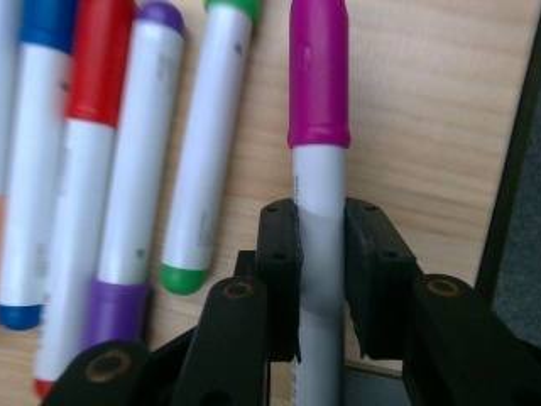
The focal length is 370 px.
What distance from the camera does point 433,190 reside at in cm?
12.3

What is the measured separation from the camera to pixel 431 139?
0.402ft

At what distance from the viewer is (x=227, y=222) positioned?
0.420 ft

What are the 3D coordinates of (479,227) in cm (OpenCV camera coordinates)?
(7.1, 0.8, 12.2)

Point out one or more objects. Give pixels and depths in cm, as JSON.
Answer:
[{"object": "blue marker", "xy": [31, 159], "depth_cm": 11.8}, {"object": "purple marker", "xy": [132, 170], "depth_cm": 11.7}, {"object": "red marker", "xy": [85, 153], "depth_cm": 11.6}, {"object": "green marker", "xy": [205, 144], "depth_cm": 11.5}]

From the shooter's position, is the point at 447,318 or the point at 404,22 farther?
the point at 404,22

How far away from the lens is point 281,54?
0.413ft

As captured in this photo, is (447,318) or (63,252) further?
(63,252)

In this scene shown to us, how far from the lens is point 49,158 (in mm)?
119

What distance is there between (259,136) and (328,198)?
0.162 feet

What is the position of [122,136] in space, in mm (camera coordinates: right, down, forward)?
(-46, -21, 118)

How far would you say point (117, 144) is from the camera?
0.119 meters

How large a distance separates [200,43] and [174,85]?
0.76 inches

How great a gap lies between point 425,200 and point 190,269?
0.081m

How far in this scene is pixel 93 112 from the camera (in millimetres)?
115

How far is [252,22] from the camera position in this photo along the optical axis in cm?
11.9

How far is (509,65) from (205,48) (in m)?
0.101
